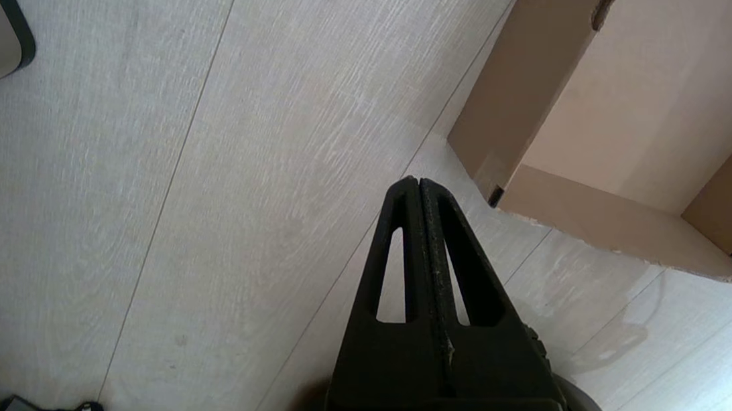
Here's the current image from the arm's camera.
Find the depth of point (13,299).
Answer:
42.3 cm
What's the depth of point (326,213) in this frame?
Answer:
41.5 cm
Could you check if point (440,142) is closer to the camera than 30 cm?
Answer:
Nope
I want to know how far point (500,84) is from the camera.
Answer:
32.6 cm
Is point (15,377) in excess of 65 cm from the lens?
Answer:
Nope
